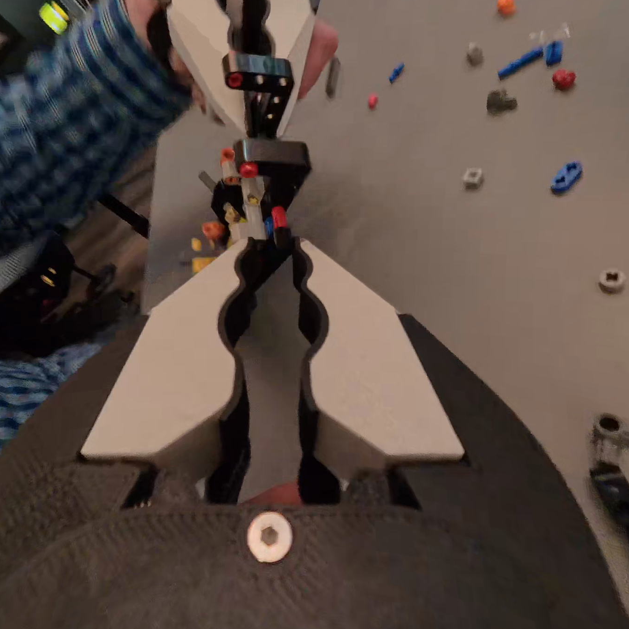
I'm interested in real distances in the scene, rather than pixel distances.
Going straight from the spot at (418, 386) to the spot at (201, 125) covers 52.1 centimetres.
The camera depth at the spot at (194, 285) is 10.1 centimetres.
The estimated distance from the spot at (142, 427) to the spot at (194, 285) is 4.5 centimetres.
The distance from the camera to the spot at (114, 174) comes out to 31.0 centimetres.
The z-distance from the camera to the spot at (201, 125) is 48.3 centimetres.
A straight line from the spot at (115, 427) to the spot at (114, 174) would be 32.1 centimetres long.
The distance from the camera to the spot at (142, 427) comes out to 6.6 centimetres.
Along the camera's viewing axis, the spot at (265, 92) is 11.8 centimetres out.
